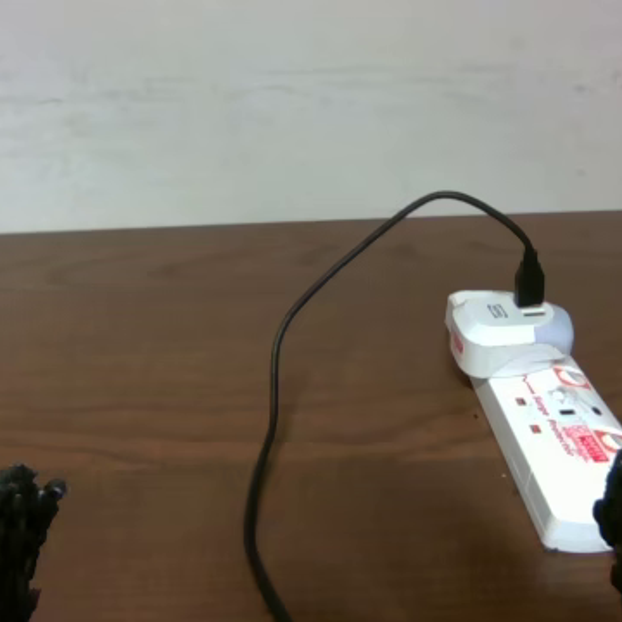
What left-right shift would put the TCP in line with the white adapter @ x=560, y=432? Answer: right: 13.5 cm
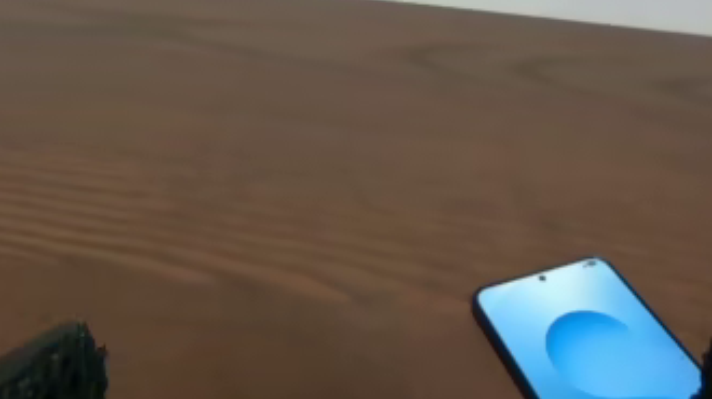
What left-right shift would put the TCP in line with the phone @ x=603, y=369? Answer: right: 8.0 cm
